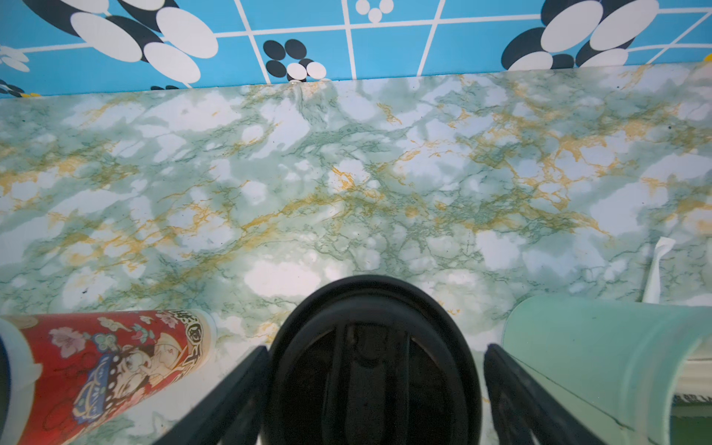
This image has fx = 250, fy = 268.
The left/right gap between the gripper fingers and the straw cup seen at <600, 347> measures 134 mm to the right.
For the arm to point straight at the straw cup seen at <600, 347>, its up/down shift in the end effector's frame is 41 mm down.
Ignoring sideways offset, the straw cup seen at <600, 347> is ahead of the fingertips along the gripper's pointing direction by 37 mm.
